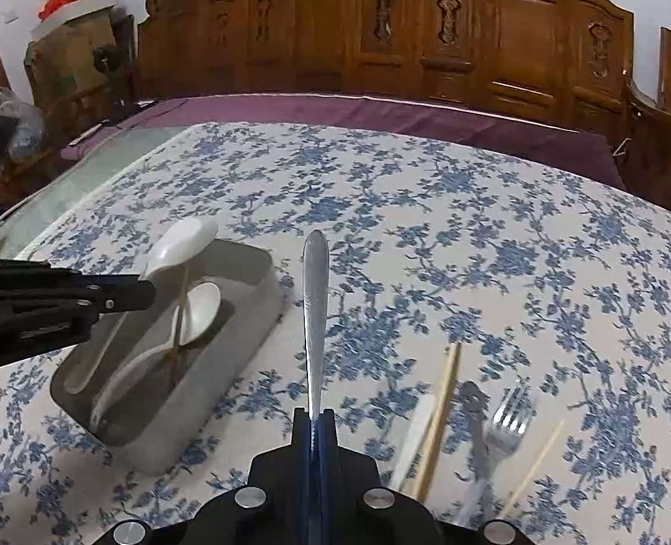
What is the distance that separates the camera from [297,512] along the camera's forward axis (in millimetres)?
74

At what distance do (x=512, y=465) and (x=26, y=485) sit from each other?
1.331ft

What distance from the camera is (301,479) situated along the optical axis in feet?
0.28

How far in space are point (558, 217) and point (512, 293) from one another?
0.590 ft

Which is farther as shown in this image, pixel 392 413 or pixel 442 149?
pixel 442 149

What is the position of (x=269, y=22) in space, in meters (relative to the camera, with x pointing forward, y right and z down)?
(1.274, -0.237, -0.996)

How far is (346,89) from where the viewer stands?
1.27 metres

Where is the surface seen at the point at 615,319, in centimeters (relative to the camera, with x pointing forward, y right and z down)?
(31.3, 28.4, 3.5)

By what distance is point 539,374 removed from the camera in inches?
10.99

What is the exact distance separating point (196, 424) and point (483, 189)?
1.474 feet

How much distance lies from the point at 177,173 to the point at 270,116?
2.006 feet

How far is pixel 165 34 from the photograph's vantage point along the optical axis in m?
1.48

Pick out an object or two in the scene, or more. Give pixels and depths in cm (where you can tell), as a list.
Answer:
- white spoon handle (415, 431): 25.4 cm
- metal utensil (475, 425): 25.2 cm
- tray (192, 393): 25.0 cm
- metal spoon (315, 306)
- fork (506, 425): 24.9 cm
- blue-flowered tablecloth (503, 256): 38.9 cm

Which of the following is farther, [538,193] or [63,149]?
[63,149]

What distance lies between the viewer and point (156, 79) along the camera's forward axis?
5.324ft

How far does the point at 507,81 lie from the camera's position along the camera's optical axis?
1013 mm

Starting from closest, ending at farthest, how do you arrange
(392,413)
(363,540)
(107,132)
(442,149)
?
(363,540)
(392,413)
(442,149)
(107,132)

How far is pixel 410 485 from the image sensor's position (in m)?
0.22
